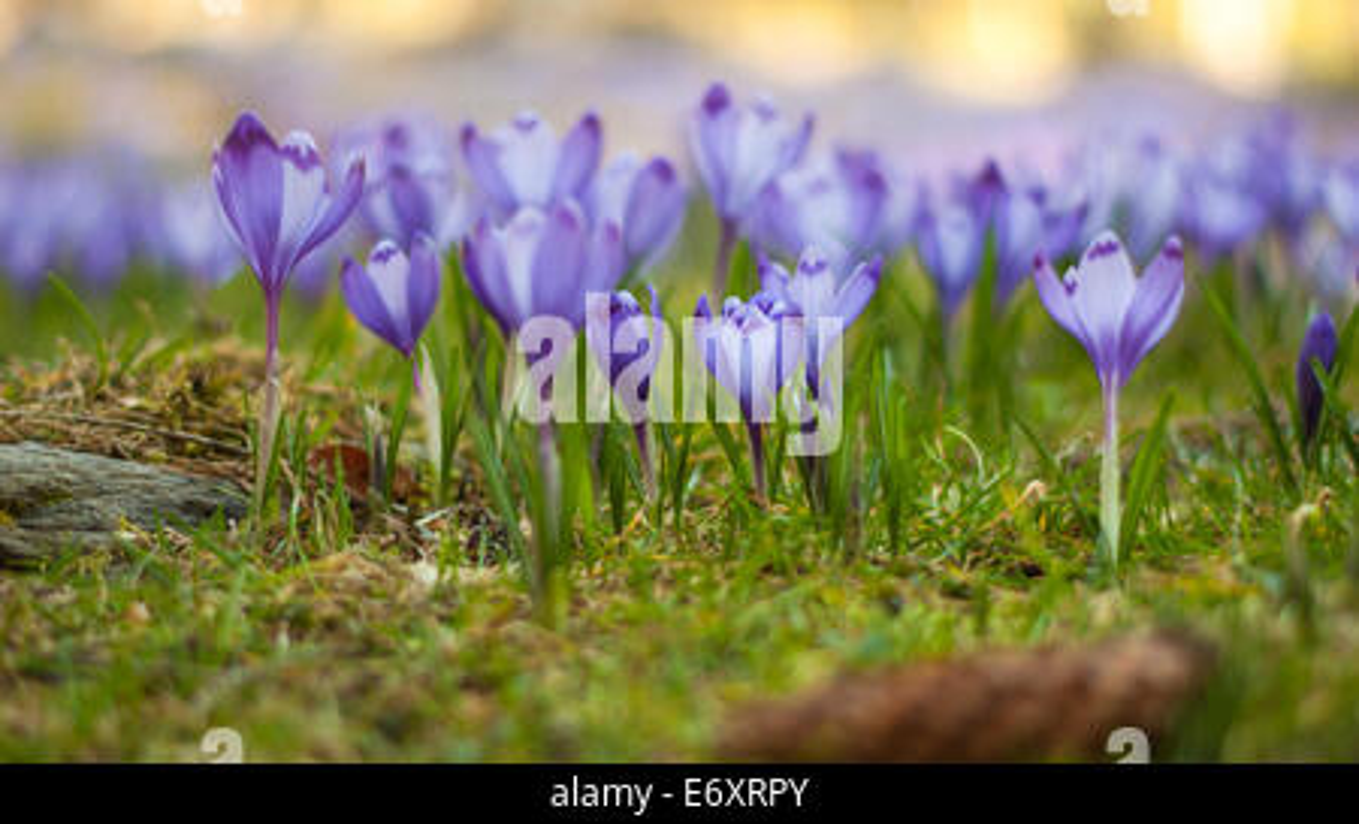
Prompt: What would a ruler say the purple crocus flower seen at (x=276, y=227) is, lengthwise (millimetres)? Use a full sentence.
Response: At full length, the purple crocus flower seen at (x=276, y=227) measures close to 103 mm.

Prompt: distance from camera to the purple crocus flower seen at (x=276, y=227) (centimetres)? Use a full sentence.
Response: The camera sees the purple crocus flower seen at (x=276, y=227) at a depth of 55.5 cm.

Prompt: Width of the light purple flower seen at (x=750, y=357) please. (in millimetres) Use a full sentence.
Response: The light purple flower seen at (x=750, y=357) has a width of 25 mm.

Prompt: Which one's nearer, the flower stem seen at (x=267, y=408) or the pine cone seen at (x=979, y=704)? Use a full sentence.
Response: Looking at the flower stem seen at (x=267, y=408) and the pine cone seen at (x=979, y=704), the camera sits closer to the pine cone.

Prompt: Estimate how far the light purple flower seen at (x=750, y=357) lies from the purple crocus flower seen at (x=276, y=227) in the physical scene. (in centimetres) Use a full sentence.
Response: The distance from the purple crocus flower seen at (x=276, y=227) to the light purple flower seen at (x=750, y=357) is 13.4 cm.

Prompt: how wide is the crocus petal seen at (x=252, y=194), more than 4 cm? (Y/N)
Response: N

